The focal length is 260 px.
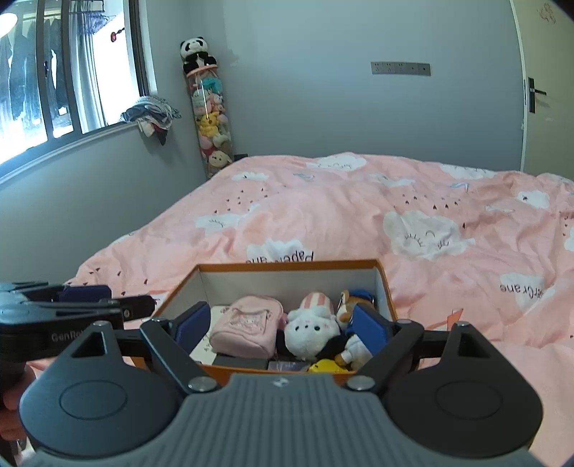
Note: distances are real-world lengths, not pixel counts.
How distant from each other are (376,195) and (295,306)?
1.151ft

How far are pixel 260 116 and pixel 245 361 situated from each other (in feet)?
6.63

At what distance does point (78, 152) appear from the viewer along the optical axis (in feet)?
3.67

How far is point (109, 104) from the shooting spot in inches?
84.57

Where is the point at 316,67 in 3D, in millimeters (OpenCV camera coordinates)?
(250, -1273, 1658)

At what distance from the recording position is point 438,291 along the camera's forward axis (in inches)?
14.45

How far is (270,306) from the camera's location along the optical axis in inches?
16.21

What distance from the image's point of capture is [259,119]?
2.00 metres

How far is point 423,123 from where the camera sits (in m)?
1.57

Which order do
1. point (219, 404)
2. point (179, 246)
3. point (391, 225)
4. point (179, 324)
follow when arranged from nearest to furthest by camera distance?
point (219, 404), point (179, 324), point (391, 225), point (179, 246)

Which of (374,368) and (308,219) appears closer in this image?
(374,368)

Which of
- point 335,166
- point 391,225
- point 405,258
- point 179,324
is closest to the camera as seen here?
point 179,324

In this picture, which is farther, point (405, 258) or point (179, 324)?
point (405, 258)

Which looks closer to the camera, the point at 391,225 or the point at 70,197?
the point at 391,225

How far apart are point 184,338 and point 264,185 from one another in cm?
89.9

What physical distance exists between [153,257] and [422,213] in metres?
0.67

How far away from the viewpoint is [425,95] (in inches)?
57.95

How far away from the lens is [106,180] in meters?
1.33

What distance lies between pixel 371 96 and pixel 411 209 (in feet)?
4.73

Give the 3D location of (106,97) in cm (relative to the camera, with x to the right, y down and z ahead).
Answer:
(-188.6, -154.3, 209.4)

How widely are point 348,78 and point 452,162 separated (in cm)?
96.1

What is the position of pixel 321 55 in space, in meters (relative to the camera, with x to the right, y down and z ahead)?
(0.286, -1.358, 1.604)

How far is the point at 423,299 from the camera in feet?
1.21
